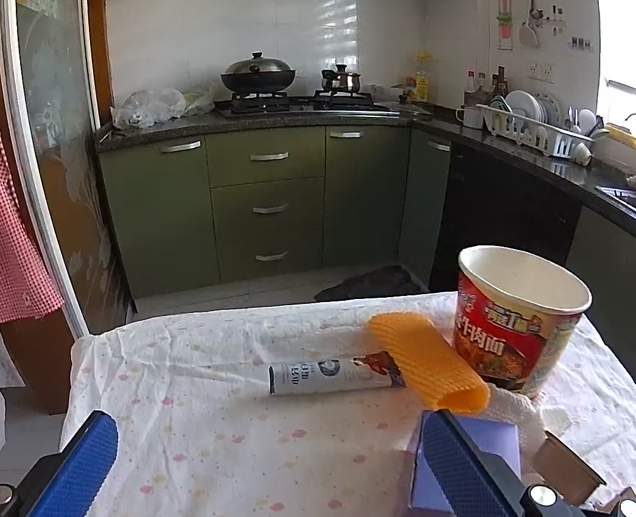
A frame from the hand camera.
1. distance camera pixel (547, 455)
About 203 millimetres
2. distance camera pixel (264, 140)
About 1360 millimetres
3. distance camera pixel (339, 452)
About 258 millimetres
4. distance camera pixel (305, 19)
About 1644 millimetres
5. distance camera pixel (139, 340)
About 321 millimetres
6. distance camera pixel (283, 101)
About 1524 millimetres
